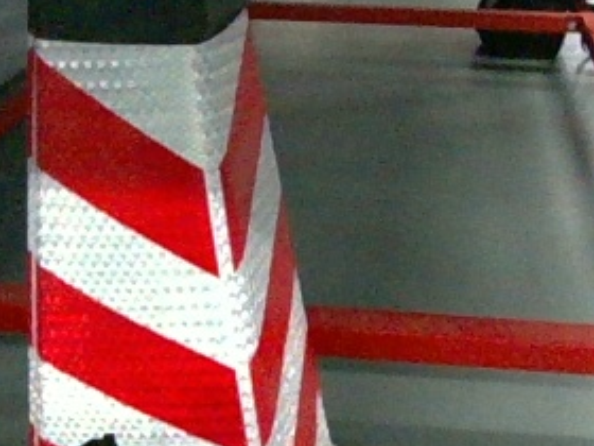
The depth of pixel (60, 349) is 54.8 centimeters.
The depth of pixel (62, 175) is 50.5 centimeters.
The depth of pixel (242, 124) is 53.0 centimeters.
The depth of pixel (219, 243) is 50.8 centimeters.
